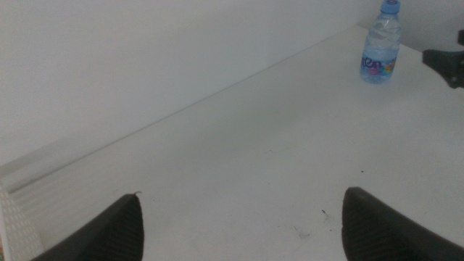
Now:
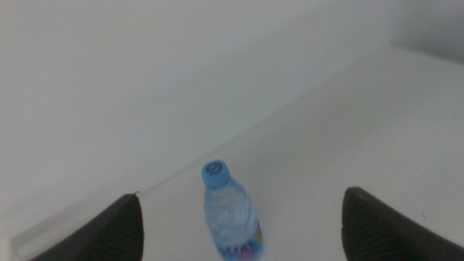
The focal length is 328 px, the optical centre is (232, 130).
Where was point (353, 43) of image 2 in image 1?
[320, 19]
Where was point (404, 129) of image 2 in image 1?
[353, 101]
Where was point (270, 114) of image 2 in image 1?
[238, 79]
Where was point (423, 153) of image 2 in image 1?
[365, 122]
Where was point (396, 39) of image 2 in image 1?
[360, 20]
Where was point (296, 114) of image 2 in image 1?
[262, 81]
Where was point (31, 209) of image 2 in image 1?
[5, 148]
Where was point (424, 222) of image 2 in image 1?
[357, 177]
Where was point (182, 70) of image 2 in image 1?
[158, 28]
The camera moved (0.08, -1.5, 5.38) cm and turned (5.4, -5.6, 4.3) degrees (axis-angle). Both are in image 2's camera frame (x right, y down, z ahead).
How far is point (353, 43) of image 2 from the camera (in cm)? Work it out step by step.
Match in image 1: (320, 19)
Lens distortion: small
Corrected for the turn = (320, 19) rotated by (-5.4, 5.6, -4.3) degrees = (345, 42)
Shift in x = 345 - 353 = -8 px, too small to triangulate
Depth ≈ 75.1 cm
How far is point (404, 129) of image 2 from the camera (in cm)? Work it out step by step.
Match in image 1: (353, 101)
Lens distortion: small
Corrected for the turn = (353, 101) rotated by (-5.4, 5.6, -4.3) degrees = (389, 121)
Shift in x = 389 - 404 = -15 px
Pixels from centre = 389 - 232 = 157 px
Depth = (focal length * move right - pixels from centre * move ahead) / shift = (328 * 0.08 - 157 * 5.38) / (-15) = (26.24 - 844.66) / (-15) = -818.42 / (-15) = 54.6 cm
